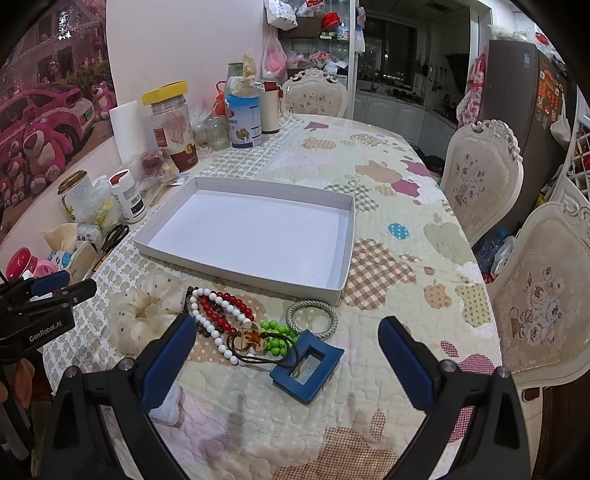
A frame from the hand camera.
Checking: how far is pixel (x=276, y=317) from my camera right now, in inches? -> 10.4 in
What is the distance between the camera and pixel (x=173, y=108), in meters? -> 0.438 m
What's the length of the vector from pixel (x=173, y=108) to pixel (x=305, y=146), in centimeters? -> 39.8 cm
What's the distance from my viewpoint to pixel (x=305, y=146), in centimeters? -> 63.0 cm
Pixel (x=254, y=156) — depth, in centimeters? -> 58.1 cm
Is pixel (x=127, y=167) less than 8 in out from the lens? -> no
